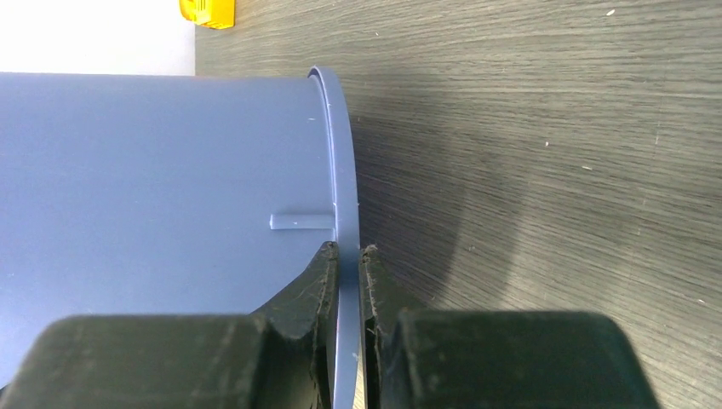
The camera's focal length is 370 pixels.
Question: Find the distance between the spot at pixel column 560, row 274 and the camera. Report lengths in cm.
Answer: 17.5 cm.

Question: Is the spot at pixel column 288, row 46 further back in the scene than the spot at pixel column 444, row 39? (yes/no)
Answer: Yes.

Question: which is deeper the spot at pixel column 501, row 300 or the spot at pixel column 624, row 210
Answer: The spot at pixel column 501, row 300.

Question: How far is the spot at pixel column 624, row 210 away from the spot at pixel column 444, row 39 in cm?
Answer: 13.6 cm.

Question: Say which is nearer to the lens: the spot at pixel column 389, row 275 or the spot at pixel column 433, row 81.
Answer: The spot at pixel column 389, row 275.

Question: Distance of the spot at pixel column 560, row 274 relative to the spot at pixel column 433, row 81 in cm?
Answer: 13.3 cm.

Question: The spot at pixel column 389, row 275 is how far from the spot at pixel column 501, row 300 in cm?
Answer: 12.2 cm.

